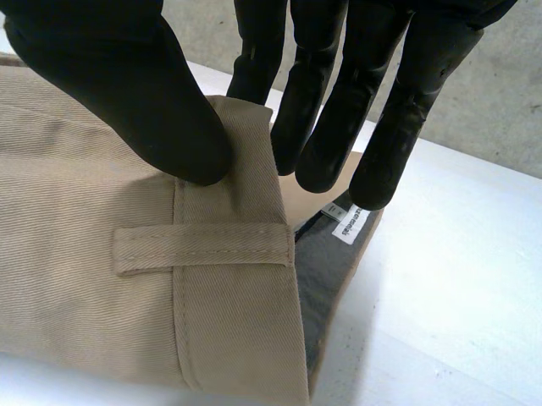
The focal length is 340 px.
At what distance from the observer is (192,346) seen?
0.344 ft

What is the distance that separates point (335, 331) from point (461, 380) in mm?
67

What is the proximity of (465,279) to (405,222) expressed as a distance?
0.074 m

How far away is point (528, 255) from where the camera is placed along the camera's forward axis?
1.022 ft

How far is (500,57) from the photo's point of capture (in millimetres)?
547

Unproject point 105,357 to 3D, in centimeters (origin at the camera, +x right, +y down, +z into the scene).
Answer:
(-5.5, 5.3, 11.2)

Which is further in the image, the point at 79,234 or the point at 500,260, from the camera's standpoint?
the point at 500,260

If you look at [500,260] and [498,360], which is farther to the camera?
[500,260]

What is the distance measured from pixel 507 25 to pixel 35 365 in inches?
27.95

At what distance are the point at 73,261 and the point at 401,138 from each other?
4.72 inches

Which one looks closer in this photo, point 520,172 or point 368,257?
point 368,257

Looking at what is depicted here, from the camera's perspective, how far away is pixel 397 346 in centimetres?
17.9

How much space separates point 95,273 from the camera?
0.112 metres

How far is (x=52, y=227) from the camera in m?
0.117

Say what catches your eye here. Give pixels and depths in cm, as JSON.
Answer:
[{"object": "small white label", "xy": [351, 225], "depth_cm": 27.9}]

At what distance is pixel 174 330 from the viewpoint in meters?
0.105

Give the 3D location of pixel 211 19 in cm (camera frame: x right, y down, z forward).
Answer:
(-12.6, -40.1, 73.5)

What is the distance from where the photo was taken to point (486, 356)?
0.616ft
